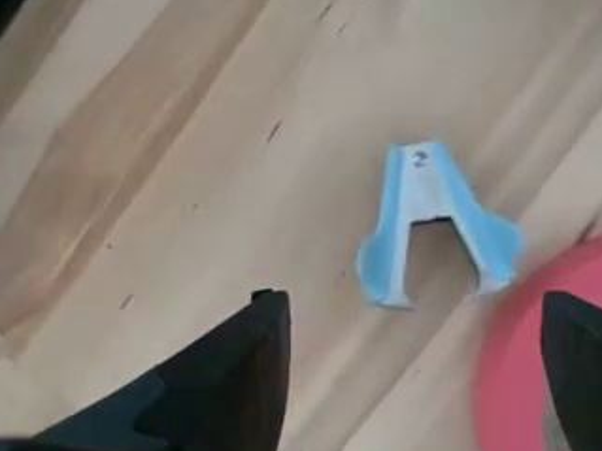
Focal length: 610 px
1. What distance is there between the spot at (489, 287) and the light blue stapler remover @ (421, 187), in cm? Format: JSON
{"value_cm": 3.8}
2. Would you say the spot at (217, 272) or the spot at (219, 346) is farther from the camera? Format: JSON
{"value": "spot at (217, 272)"}
3. How far from the spot at (23, 104) is the spot at (565, 125), in cm? Format: JSON
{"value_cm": 18.1}
4. depth of the light blue stapler remover @ (421, 187)
[cm] Format: JSON
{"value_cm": 18.7}
5. Looking at this photo, what's the depth of the spot at (23, 104), in cm? Format: JSON
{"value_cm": 21.2}
6. Compute the depth of the spot at (121, 250) in camera coordinates. [cm] Format: JSON
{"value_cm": 21.4}
7. What depth does the camera see the spot at (489, 287) at, in cm? Format: JSON
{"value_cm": 18.6}
8. Quick one: depth of the spot at (565, 125), in cm? Format: JSON
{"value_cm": 19.7}
